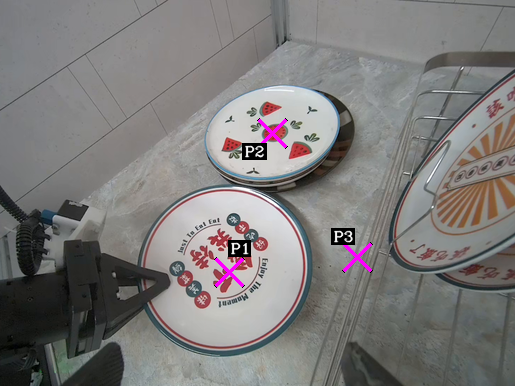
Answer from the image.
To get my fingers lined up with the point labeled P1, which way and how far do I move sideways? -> 8 mm to the right, approximately.
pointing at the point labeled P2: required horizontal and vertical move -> Just 79 mm to the right and 35 mm up.
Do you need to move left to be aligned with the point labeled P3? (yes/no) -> no
